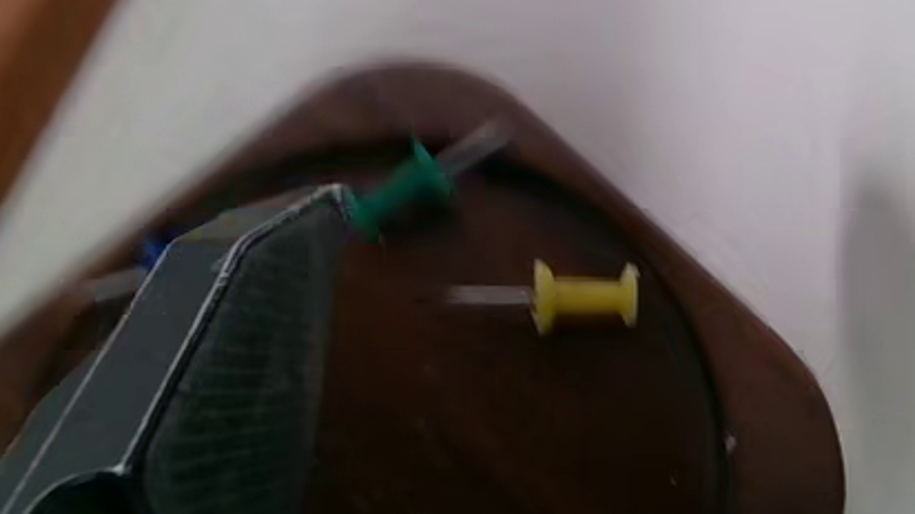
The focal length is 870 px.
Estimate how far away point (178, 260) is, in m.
0.07
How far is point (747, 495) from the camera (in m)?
0.10
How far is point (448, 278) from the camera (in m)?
0.12
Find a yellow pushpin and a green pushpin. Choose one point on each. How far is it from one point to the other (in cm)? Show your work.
Yellow pushpin: pixel (559, 295), depth ≈ 11.3 cm
Green pushpin: pixel (426, 178), depth ≈ 12.4 cm
Gap in the image plane ≈ 2.4 cm
Depth gap = 12.4 − 11.3 = 1.1 cm
Distance = √(gap in the image plane² + depth gap²) = √(2.4² + 1.1²) = 2.6 cm
